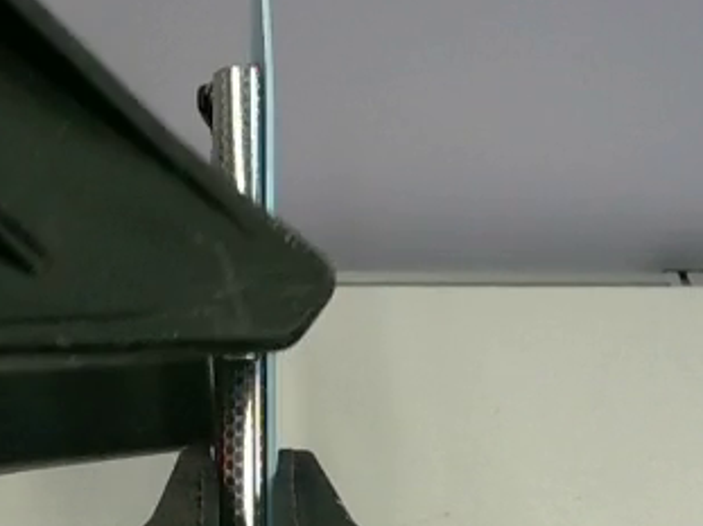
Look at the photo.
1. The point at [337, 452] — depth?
It's roughly 56.8 centimetres from the lens.
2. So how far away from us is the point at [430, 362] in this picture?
Maybe 62.7 centimetres.
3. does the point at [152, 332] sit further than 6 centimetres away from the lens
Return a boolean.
true
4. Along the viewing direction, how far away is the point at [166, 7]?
Around 49.4 centimetres.
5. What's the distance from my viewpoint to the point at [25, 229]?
Maybe 8.2 centimetres.
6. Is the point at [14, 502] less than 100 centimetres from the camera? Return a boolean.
true
